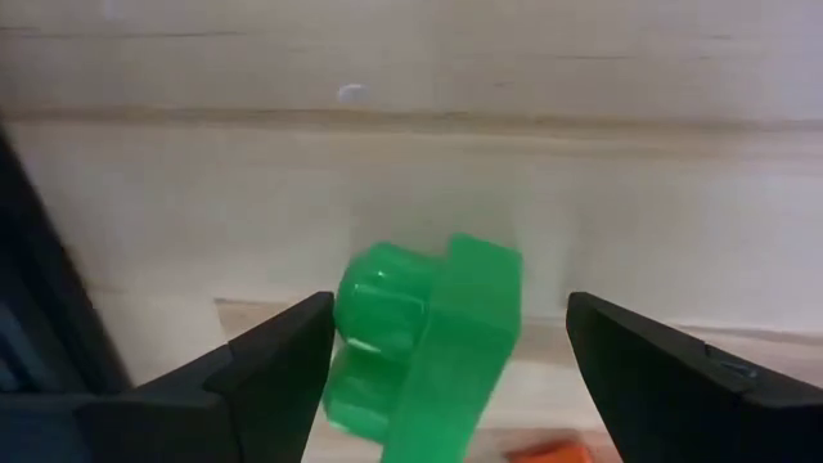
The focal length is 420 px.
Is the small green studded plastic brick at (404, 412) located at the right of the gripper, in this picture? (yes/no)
No
